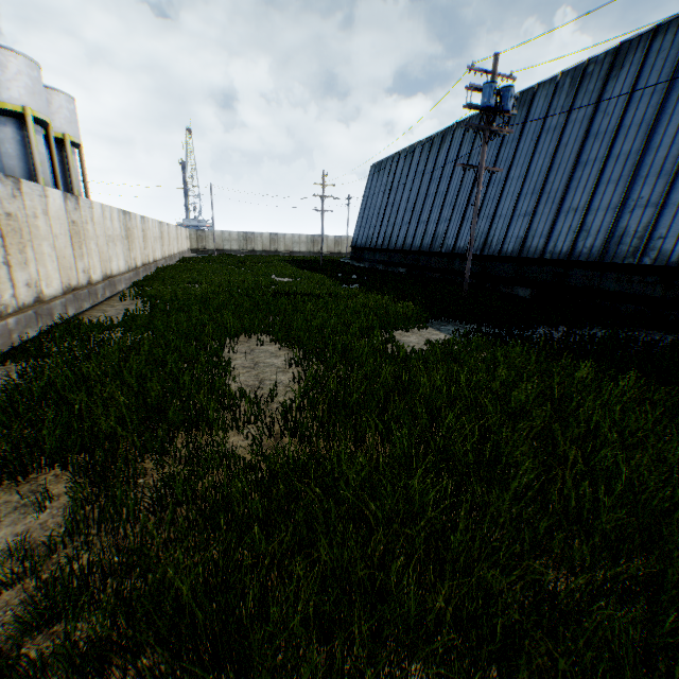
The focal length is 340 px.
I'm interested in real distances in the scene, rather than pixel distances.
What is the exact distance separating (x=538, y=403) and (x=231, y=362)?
5.47 metres

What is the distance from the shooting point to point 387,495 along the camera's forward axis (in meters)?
3.03

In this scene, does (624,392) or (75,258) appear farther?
(75,258)

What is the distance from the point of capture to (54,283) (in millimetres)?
9398

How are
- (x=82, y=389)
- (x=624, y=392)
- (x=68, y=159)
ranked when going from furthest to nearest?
(x=68, y=159)
(x=624, y=392)
(x=82, y=389)

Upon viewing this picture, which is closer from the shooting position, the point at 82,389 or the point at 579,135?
the point at 82,389

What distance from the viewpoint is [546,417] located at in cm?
474

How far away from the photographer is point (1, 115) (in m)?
20.1

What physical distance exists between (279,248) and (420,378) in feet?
176

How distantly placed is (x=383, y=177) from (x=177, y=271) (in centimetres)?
2441

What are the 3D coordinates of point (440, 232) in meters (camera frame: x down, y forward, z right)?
(-7.98, 25.42, 7.59)

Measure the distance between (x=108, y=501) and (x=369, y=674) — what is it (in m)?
2.74

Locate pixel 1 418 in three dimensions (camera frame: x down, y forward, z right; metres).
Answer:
(1.04, 4.49, -4.47)

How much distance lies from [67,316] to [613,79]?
2377 centimetres

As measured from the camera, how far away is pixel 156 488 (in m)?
3.29

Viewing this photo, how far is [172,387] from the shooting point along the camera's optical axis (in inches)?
221

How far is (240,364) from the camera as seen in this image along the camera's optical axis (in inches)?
289

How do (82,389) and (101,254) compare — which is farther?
(101,254)

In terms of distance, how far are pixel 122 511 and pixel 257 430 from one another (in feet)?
5.53

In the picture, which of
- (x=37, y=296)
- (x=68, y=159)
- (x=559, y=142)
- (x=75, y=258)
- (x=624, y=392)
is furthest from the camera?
(x=68, y=159)

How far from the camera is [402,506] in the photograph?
3016mm

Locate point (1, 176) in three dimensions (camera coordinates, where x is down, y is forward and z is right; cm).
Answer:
(-353, 735, -732)

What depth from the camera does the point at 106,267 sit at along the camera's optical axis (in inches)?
540
